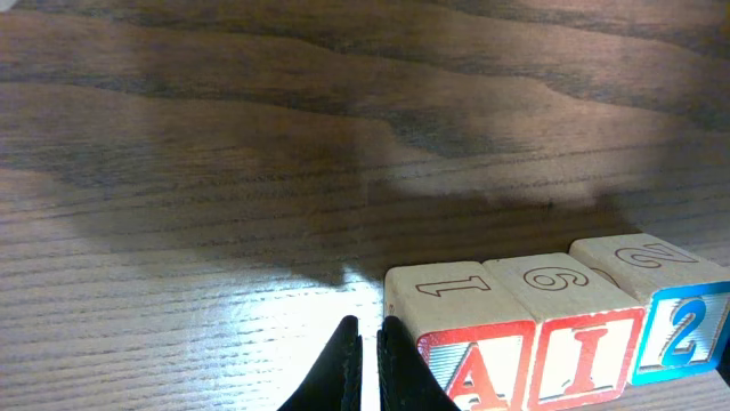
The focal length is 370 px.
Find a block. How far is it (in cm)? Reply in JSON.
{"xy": [678, 283], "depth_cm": 9.3}
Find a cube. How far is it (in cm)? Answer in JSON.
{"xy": [468, 321], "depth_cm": 8.5}
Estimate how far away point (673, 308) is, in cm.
9.3
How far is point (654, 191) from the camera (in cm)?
11.7
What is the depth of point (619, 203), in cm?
11.6
